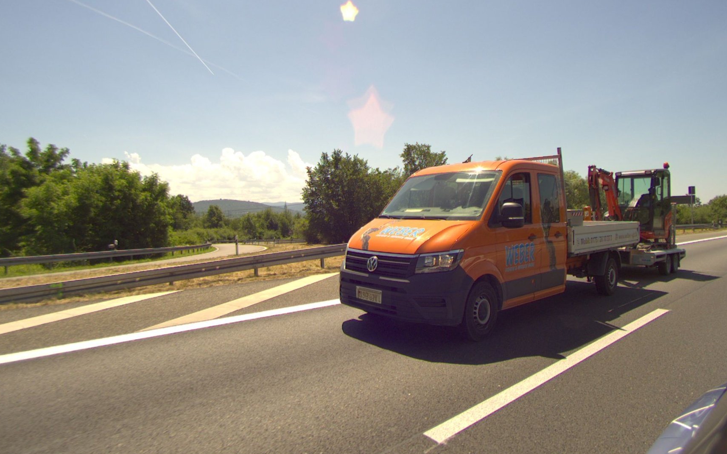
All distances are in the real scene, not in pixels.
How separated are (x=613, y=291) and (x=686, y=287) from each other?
1795 millimetres

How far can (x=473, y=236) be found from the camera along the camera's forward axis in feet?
16.8

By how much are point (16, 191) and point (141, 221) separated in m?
8.59

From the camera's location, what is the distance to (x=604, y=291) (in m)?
8.17

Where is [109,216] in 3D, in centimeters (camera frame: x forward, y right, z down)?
(2665, -1640, -62)

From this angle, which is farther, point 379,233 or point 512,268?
point 379,233

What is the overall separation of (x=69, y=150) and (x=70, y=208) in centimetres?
1045

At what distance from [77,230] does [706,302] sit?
2768 cm

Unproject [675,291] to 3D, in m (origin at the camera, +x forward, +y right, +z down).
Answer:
(8.33, 5.98, 1.18)

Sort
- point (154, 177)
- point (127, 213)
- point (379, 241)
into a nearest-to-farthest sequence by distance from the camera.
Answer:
point (379, 241) < point (127, 213) < point (154, 177)

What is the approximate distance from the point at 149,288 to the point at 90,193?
21103mm

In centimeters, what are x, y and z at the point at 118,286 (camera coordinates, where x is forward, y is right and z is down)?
(797, -470, 110)

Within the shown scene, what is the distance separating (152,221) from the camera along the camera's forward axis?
29.4 metres

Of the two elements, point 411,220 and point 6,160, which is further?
point 6,160

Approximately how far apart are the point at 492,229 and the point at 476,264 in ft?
1.67

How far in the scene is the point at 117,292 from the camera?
784cm

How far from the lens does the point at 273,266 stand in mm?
11053

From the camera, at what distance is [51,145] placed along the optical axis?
3035 cm

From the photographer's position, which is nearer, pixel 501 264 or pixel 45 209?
pixel 501 264

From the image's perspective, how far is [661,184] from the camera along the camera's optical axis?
11351mm

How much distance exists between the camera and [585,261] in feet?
27.3

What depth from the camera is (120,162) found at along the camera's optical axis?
29790 mm

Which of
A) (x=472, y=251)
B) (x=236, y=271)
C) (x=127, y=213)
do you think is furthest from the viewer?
(x=127, y=213)
